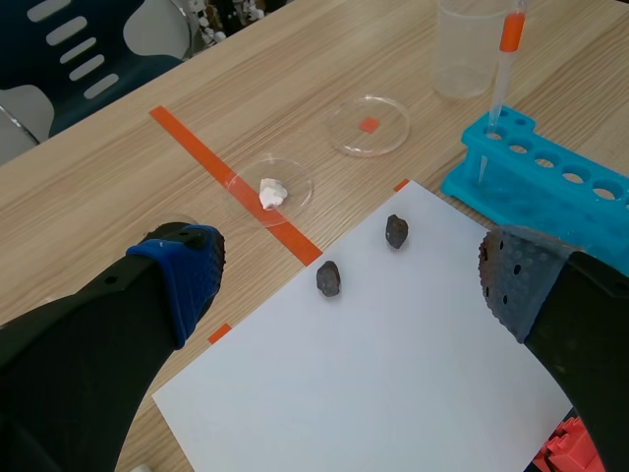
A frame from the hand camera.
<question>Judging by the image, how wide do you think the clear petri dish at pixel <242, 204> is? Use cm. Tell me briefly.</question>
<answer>About 9.0 centimeters, judging by the image.</answer>
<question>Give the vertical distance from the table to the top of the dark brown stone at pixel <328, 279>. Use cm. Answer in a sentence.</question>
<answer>It reaches 2.2 centimeters.</answer>
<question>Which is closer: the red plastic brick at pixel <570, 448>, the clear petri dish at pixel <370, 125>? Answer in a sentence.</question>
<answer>The red plastic brick sits closer.</answer>
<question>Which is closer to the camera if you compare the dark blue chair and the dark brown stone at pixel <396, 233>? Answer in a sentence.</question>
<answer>That would be the dark brown stone.</answer>
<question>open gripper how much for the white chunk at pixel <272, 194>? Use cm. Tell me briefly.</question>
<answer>Looks like 2.6 centimeters.</answer>
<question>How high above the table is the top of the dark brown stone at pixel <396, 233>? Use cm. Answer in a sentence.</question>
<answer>Its top is 2.3 centimeters up.</answer>
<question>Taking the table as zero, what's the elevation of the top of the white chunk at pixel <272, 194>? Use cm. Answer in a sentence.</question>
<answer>It reaches 1.8 centimeters.</answer>
